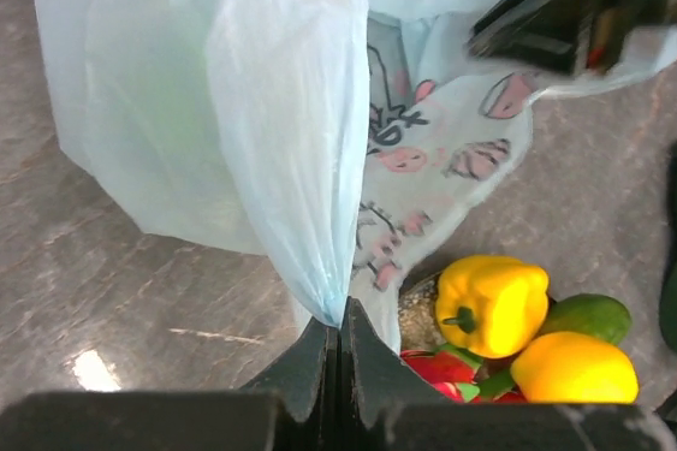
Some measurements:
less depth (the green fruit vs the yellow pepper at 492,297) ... The yellow pepper
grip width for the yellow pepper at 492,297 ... 9 cm
